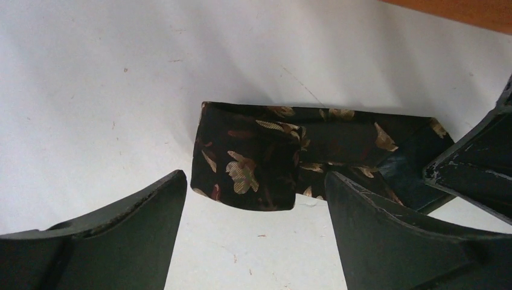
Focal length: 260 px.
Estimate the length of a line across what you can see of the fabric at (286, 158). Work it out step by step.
Actual size ~ 16.8 cm
Endpoints: (194, 154), (423, 166)
Apparent size = sqrt((423 - 194)**2 + (166 - 154)**2) = 229 px
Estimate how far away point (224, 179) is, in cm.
16.8
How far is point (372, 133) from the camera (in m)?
0.191
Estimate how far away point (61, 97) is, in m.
0.287
